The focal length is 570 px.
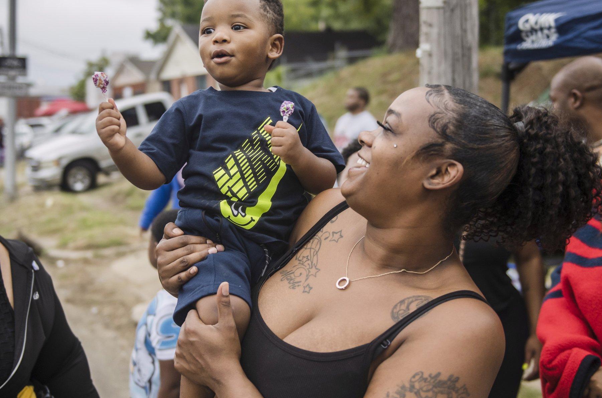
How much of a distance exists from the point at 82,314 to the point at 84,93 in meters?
54.8

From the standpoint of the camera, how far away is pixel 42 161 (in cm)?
1372

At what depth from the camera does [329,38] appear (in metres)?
34.9

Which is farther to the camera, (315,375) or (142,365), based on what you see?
(142,365)

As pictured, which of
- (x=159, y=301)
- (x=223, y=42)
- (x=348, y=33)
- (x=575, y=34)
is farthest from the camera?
(x=348, y=33)

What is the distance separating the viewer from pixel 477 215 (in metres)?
1.88

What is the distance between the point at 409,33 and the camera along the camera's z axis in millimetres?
15155

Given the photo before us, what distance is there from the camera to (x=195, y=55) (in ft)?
101

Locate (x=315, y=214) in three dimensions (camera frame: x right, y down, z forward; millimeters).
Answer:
(49, 56, 2012)

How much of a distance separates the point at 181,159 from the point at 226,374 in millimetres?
790

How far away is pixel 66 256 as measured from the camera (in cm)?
908

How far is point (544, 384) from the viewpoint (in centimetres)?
230

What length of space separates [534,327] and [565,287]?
975 mm

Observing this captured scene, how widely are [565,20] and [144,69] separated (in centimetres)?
4105

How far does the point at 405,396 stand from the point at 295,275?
55 cm

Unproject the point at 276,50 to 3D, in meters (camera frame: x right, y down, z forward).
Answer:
(-0.09, -0.55, 2.11)

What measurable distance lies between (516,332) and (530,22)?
2.46 m

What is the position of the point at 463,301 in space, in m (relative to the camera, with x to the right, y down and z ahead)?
(0.44, 0.28, 1.57)

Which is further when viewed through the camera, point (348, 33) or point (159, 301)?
point (348, 33)

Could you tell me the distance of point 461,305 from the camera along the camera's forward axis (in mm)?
1546

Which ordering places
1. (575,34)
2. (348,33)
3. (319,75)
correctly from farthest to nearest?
(348,33), (319,75), (575,34)

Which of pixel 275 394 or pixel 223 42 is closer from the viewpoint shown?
pixel 275 394

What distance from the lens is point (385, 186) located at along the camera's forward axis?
5.36 ft
